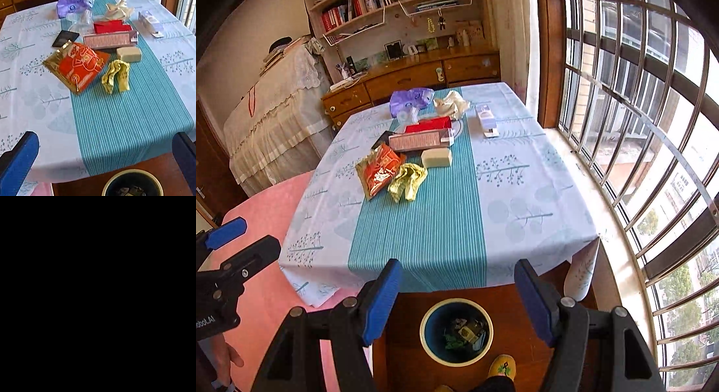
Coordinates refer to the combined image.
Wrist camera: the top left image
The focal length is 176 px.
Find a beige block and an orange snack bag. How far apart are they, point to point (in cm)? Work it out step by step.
Beige block: at (128, 54), depth ≈ 40.9 cm
Orange snack bag: at (76, 67), depth ≈ 39.1 cm
Gap in the image plane ≈ 12.4 cm
Depth gap = 40.9 − 39.1 = 1.8 cm
Straight-line distance = √(gap in the image plane² + depth gap²) = √(12.4² + 1.8²) = 12.5 cm
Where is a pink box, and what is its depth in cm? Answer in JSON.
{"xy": [110, 40], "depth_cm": 41.9}
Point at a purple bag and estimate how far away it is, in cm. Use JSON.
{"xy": [74, 3], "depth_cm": 60.1}
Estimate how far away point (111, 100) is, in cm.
36.2
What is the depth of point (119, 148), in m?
0.297
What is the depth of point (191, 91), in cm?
36.5
